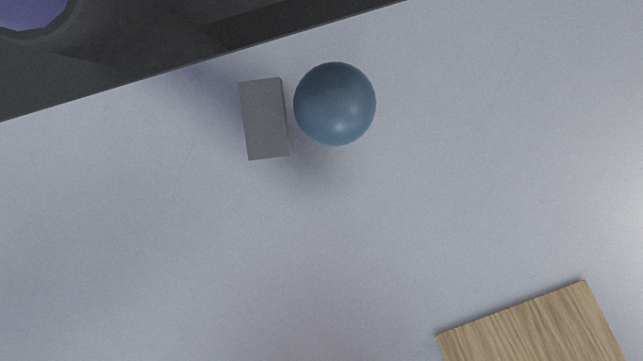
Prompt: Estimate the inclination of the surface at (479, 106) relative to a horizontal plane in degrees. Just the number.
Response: 0

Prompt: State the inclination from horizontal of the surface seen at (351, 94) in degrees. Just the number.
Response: 24

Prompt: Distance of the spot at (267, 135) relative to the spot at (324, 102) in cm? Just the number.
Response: 5.1

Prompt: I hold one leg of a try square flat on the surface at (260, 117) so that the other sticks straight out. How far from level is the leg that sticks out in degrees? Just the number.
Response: 90

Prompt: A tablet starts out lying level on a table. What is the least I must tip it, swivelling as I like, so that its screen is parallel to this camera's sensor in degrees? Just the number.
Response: 6

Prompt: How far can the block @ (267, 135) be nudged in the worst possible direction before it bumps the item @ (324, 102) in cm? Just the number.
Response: 0.7

